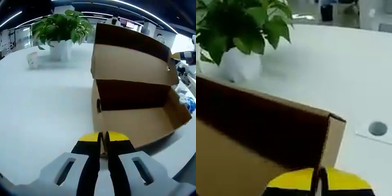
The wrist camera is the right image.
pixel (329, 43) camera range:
76cm
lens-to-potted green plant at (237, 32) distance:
48cm
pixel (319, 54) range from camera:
69cm
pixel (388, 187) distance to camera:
27cm
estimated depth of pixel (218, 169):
21cm
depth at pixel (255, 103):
20cm
